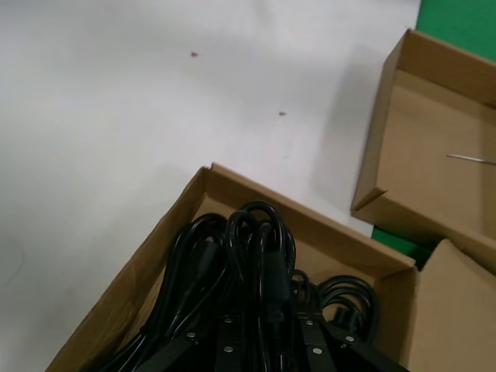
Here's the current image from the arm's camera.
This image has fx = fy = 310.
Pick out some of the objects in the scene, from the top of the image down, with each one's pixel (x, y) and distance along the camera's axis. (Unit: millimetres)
brown cardboard box: [435, 100]; 392 mm
brown cardboard box: [442, 318]; 232 mm

